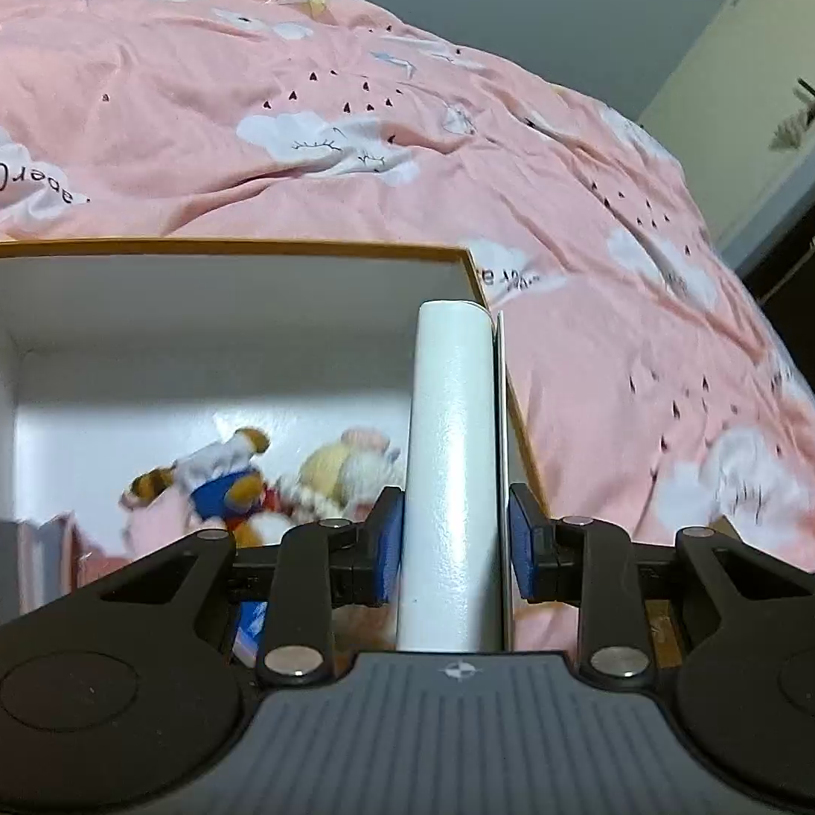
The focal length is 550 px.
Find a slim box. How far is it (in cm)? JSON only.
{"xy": [452, 465], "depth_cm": 13.5}
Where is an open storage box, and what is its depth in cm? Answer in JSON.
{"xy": [217, 253], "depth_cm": 25.0}
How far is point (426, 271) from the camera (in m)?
0.311
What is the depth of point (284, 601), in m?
0.071
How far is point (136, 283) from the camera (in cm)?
24.8
